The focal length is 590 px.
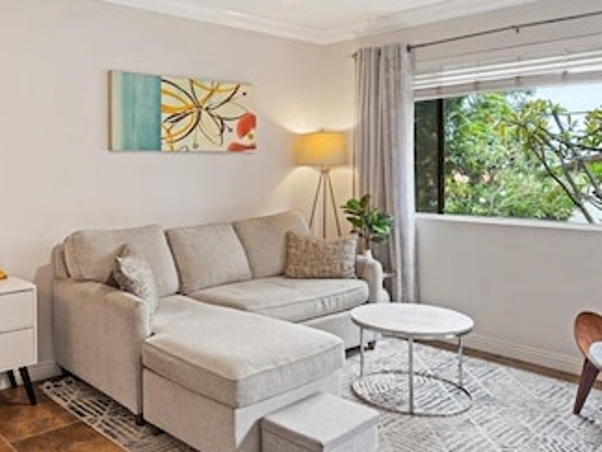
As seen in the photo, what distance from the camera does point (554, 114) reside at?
4.45 meters

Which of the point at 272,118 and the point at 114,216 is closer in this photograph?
the point at 114,216

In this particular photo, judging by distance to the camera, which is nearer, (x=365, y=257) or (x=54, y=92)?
(x=54, y=92)

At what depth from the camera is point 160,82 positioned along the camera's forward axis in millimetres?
4074

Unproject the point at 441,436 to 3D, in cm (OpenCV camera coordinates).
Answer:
(67, 103, 321)

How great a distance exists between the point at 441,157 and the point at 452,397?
79.8 inches

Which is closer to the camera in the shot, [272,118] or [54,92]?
[54,92]

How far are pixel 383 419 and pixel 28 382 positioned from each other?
6.42 ft

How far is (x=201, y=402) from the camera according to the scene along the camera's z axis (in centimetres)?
265

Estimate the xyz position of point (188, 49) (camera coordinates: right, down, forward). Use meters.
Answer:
(-0.85, -1.33, 4.29)

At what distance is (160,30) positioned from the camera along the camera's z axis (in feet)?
13.4

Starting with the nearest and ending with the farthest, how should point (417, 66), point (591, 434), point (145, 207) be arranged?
point (591, 434)
point (145, 207)
point (417, 66)

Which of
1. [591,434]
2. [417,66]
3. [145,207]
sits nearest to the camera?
[591,434]

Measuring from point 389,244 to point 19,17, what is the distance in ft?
10.6

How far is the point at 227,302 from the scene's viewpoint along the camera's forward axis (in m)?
3.77

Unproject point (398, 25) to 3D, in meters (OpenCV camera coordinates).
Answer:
(0.77, -1.64, 4.87)

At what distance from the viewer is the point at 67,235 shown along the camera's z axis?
12.1 feet

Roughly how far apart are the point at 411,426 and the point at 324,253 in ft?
4.90

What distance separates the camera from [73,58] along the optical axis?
3573mm

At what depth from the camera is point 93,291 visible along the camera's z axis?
3233 millimetres

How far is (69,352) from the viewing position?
345cm

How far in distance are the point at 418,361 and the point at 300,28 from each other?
9.35ft

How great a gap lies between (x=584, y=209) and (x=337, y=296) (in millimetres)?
1772
